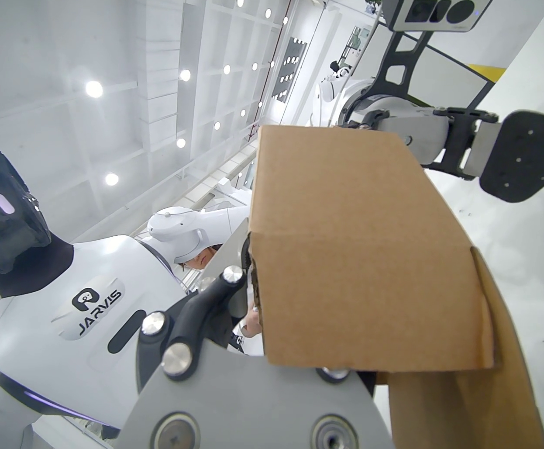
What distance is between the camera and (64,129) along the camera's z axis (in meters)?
2.85

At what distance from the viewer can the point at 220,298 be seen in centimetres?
7.7

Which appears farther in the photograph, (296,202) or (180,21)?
(180,21)

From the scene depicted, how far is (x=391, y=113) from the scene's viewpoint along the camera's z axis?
165 millimetres

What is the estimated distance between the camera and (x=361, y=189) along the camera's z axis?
0.297 ft

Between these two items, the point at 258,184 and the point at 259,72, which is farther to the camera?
the point at 259,72

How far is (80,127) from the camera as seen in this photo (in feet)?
9.97

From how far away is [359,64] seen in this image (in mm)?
1111

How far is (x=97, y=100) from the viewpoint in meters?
3.10

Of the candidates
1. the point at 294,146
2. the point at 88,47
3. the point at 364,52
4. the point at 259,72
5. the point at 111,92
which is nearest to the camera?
the point at 294,146

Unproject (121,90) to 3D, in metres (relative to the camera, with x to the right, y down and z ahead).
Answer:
(-2.699, -2.390, 3.358)

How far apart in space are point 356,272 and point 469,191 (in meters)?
0.38

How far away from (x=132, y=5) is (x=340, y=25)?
13.965 feet

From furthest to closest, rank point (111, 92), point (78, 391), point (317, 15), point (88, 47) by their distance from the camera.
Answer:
point (317, 15) > point (111, 92) > point (88, 47) > point (78, 391)

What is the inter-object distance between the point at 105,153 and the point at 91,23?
2055 mm

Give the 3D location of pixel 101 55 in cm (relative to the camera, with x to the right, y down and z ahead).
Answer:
(-264.5, -259.6, 275.9)

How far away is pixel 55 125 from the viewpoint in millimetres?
2702

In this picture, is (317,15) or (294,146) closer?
(294,146)

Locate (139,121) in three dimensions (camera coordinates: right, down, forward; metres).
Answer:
(-2.756, -2.154, 4.054)

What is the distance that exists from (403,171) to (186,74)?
5.53m

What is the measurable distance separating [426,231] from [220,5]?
5.82 m

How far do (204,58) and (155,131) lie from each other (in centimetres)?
190.4

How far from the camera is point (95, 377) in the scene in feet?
0.88
